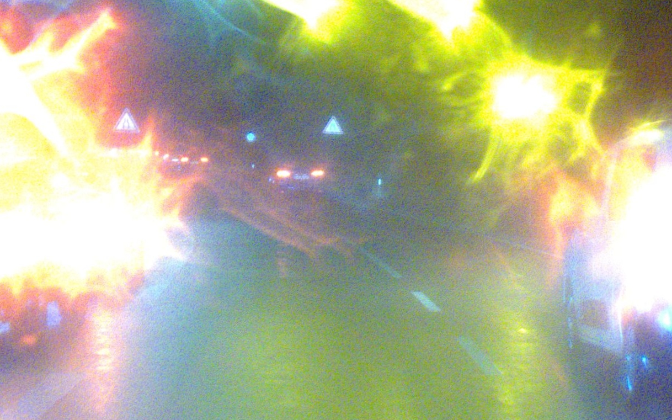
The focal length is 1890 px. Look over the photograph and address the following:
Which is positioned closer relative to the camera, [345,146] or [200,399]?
[200,399]

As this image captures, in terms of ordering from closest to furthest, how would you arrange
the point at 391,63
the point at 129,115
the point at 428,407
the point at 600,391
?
the point at 600,391 < the point at 428,407 < the point at 129,115 < the point at 391,63

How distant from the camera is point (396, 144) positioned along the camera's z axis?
7744 cm

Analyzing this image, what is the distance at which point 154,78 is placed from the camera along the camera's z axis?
5852 centimetres

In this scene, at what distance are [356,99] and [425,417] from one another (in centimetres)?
6600

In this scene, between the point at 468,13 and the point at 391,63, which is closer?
the point at 468,13

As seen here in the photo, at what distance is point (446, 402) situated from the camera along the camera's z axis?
40.7 ft

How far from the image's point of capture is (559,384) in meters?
11.0

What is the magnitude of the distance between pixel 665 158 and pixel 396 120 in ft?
218

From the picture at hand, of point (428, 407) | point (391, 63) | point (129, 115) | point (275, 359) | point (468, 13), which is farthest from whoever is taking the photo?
point (391, 63)

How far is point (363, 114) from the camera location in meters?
77.4

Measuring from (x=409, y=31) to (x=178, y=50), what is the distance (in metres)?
20.3

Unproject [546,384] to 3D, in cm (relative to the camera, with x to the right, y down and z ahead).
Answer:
(122, 101, 1093)

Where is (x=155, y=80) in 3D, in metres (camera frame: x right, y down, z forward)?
(-5.58, -3.99, 58.56)

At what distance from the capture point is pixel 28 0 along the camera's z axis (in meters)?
29.8

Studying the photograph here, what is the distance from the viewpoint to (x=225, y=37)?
58.5 metres

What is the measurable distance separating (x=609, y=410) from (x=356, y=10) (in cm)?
6657

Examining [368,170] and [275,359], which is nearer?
[275,359]

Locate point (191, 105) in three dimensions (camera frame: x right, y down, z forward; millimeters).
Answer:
(-4487, -3226, 58654)

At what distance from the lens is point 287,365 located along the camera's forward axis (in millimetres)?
15057

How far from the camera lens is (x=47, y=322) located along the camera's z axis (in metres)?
15.4

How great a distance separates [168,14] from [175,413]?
47.3m

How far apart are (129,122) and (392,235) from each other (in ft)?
69.6
